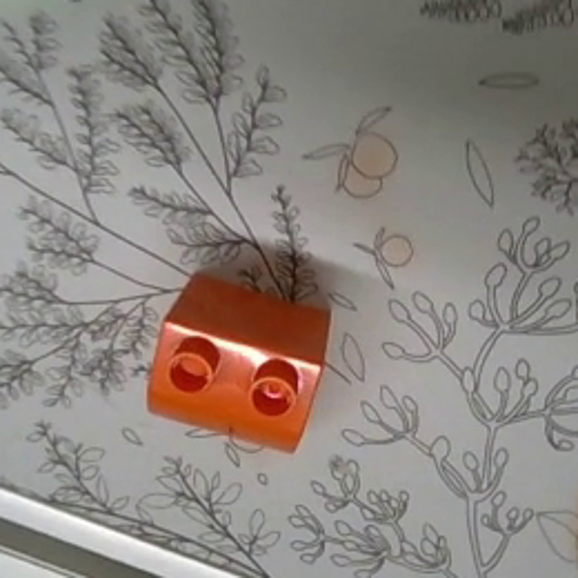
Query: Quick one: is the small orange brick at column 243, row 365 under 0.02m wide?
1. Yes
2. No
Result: 2
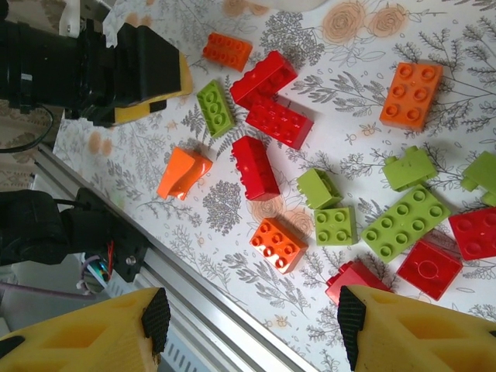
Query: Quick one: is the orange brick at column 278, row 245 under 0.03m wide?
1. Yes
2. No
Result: 2
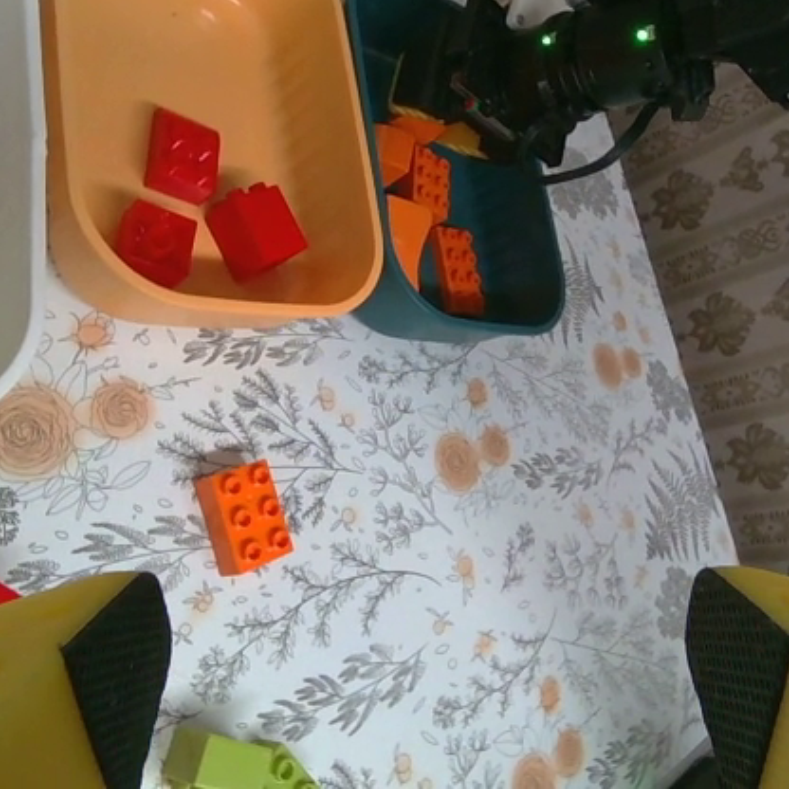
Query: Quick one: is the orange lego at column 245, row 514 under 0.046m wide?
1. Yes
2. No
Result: 1
